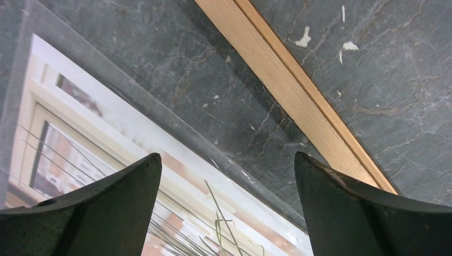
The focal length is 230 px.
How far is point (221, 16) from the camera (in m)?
0.134
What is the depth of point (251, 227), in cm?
19.2
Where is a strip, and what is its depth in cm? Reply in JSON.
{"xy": [236, 18], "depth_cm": 13.2}
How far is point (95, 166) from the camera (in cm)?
21.1
